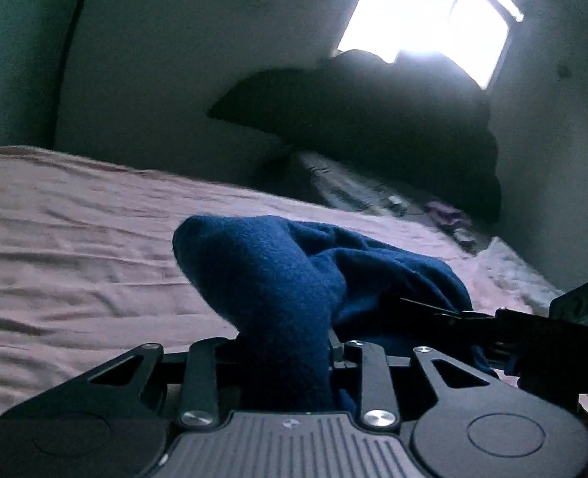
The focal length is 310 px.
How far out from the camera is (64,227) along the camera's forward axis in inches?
11.93

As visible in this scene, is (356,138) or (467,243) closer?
(467,243)

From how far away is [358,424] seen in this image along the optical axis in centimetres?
5.9

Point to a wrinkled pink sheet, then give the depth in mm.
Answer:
(65,267), 258 mm

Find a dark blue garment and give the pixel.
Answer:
(285, 292)

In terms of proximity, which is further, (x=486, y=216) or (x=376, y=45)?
(x=486, y=216)

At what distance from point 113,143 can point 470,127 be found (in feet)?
6.279

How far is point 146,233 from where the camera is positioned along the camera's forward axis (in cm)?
36.7

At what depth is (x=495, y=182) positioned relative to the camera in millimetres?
1805

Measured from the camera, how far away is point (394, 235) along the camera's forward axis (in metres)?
0.721

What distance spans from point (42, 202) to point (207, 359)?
410 millimetres

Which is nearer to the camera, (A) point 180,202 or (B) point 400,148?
(A) point 180,202

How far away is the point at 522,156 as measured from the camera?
1756mm

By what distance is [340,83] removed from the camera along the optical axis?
1.300m

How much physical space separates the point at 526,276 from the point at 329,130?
1.091m

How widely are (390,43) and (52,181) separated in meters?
1.553

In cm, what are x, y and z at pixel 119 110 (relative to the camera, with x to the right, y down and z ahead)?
(-75.6, -57.2, 110.9)

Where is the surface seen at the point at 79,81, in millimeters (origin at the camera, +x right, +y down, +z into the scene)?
(-927, -703, 974)

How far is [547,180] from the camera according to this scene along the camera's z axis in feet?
5.420
